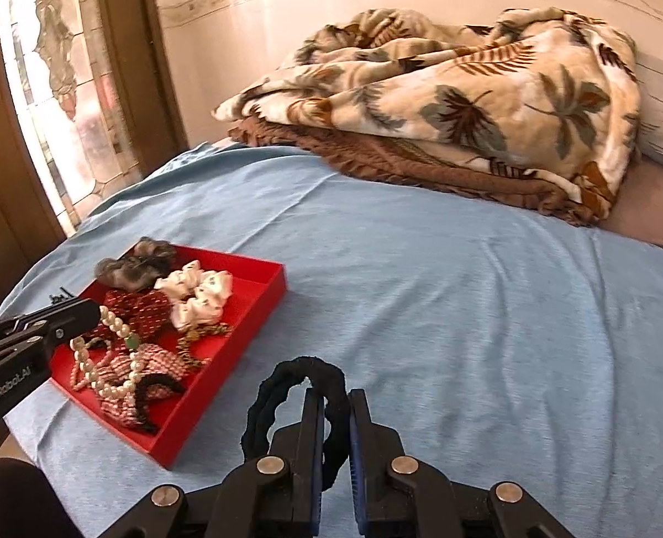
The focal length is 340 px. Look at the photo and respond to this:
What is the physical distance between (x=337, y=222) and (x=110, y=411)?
1.246 ft

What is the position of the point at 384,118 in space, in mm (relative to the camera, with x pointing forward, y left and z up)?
(538, -89, 260)

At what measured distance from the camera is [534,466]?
0.191m

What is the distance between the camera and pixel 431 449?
0.218 metres

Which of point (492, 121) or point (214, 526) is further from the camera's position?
point (492, 121)

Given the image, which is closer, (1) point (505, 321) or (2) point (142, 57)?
(1) point (505, 321)

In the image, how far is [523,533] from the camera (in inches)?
1.78

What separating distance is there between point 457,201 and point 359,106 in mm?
239

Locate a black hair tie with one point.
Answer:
[280,398]

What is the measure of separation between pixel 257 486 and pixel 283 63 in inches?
38.07

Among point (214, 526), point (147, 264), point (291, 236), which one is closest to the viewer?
point (214, 526)

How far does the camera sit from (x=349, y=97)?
1.881 feet

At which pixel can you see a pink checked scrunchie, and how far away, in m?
(148, 368), 0.263 m

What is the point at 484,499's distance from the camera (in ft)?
0.204

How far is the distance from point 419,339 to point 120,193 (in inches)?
28.47

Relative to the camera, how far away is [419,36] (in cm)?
64.0

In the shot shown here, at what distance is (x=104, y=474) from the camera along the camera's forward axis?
20.3cm

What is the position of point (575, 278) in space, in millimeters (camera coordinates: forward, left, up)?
(350, -310, -3)

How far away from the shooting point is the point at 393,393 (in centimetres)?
26.3
